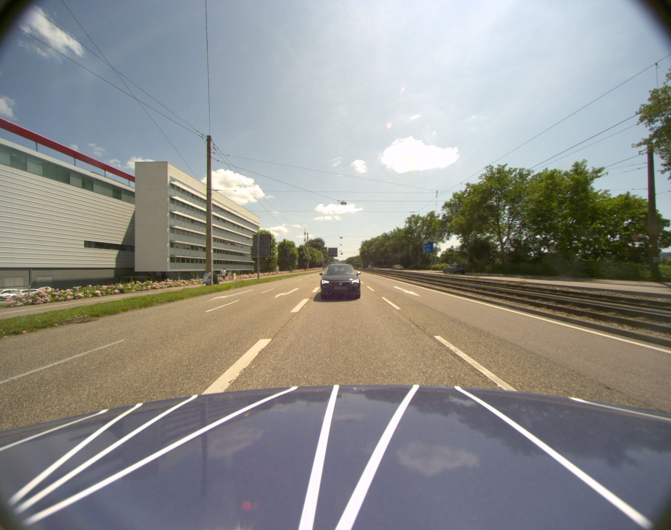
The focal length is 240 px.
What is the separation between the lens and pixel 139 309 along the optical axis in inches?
383

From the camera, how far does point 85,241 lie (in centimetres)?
5121

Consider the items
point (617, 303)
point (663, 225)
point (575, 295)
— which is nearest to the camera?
point (617, 303)

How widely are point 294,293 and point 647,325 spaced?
13693 millimetres

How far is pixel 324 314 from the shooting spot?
7948 mm

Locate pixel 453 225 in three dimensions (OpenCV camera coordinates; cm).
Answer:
(1960, -712, 3954)

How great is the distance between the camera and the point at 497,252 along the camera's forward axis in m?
40.4

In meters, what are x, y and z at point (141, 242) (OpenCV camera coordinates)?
(-43.87, -5.57, 53.07)

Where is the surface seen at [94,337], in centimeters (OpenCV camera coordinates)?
(-626, 180, 609)

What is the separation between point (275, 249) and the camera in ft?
138

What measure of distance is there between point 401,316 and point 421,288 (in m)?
8.78

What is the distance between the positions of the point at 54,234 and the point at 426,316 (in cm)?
6981

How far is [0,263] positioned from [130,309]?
181ft

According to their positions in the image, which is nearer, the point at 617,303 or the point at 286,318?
the point at 286,318

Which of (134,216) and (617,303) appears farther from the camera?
(134,216)

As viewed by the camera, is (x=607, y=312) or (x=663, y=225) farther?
(x=663, y=225)

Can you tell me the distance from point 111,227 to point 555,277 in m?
84.9

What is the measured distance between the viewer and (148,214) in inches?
2088

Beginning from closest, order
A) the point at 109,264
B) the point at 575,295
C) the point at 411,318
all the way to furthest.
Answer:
the point at 411,318 < the point at 575,295 < the point at 109,264

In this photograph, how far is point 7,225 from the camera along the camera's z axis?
130 feet

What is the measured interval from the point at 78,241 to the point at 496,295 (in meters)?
73.9

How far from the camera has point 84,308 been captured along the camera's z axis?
30.7ft

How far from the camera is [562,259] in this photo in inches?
1125
